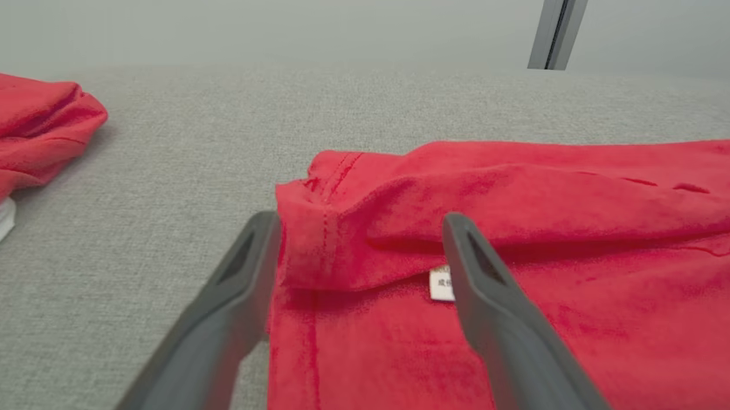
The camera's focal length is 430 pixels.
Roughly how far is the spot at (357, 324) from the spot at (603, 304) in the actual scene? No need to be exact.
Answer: That's roughly 10cm.
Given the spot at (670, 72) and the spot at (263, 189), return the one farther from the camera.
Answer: The spot at (670, 72) is more distant.
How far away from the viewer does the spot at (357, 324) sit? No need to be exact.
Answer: I'd estimate 17cm.
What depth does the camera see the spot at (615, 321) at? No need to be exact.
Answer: 17cm from the camera.
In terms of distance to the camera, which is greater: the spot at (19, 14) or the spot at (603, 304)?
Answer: That's the spot at (19, 14).
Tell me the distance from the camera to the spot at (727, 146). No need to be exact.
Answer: That's 24cm.
